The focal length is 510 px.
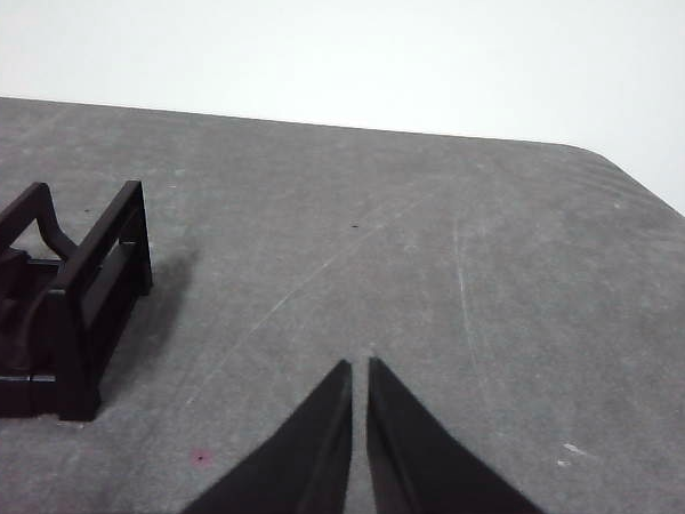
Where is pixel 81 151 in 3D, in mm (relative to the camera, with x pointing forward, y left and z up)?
(545, 270, 110)

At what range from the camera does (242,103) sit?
0.70 meters

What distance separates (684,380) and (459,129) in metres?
0.48

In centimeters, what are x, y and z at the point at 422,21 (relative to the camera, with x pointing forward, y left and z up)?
(65.3, -10.3, 30.1)

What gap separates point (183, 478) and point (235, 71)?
0.56m

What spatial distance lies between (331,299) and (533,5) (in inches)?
20.18

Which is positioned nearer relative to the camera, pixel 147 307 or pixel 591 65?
pixel 147 307

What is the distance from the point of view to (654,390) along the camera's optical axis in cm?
31.8

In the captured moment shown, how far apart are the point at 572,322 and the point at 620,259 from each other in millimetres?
132

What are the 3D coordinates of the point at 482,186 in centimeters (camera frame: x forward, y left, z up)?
(57.8, -15.9, 8.0)

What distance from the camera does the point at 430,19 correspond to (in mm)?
652

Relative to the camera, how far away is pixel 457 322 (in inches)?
14.06

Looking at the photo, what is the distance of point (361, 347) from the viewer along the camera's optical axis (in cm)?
32.5

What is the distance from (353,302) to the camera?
36.7 centimetres

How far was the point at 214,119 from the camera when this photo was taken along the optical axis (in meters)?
0.68

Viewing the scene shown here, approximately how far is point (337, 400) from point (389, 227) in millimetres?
379

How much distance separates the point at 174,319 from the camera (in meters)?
0.33

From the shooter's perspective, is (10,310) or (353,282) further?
(353,282)

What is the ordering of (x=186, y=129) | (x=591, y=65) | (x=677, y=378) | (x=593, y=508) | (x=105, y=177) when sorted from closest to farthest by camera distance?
(x=593, y=508) < (x=677, y=378) < (x=105, y=177) < (x=186, y=129) < (x=591, y=65)

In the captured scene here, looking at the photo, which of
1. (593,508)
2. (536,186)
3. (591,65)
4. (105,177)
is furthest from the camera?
(591,65)

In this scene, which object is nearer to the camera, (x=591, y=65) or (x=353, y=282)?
(x=353, y=282)

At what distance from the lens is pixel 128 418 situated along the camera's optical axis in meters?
0.26

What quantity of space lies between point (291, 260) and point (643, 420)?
258 mm
